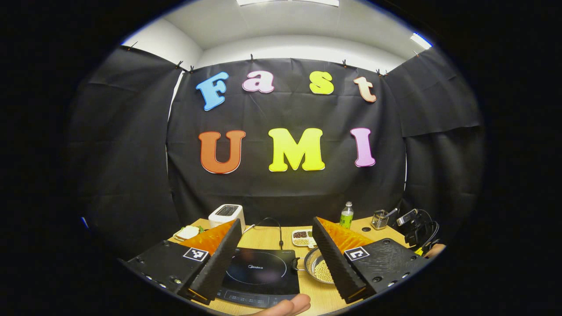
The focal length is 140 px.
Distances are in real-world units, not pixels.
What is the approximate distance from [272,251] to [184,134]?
3.061ft

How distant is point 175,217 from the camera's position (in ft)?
2.190

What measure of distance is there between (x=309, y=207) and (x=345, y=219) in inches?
11.66

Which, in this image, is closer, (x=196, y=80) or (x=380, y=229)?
(x=380, y=229)

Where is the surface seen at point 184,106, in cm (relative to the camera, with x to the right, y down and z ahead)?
(-71.2, -46.1, 79.4)

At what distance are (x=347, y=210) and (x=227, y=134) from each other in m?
0.816

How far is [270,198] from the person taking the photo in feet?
2.621

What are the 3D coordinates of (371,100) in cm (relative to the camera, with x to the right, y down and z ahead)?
(71.5, -52.9, 82.2)

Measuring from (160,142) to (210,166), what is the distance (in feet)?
1.327

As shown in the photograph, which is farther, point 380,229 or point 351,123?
point 351,123

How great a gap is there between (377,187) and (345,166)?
0.312 m

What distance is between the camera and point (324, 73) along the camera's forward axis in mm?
861

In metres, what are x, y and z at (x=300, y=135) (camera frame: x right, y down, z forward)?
(0.132, -0.175, 0.847)

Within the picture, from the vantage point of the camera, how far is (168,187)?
67.2 cm

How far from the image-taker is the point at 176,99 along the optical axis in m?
0.777

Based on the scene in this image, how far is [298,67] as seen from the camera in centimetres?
85.9

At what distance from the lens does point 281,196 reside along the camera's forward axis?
2.636 feet

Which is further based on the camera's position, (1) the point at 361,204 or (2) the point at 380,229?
(1) the point at 361,204

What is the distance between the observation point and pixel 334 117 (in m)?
0.842

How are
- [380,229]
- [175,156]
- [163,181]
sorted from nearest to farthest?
1. [380,229]
2. [163,181]
3. [175,156]

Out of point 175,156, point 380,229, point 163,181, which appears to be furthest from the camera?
point 175,156

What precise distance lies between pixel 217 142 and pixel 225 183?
29.3 cm

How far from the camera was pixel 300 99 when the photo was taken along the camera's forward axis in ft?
2.794
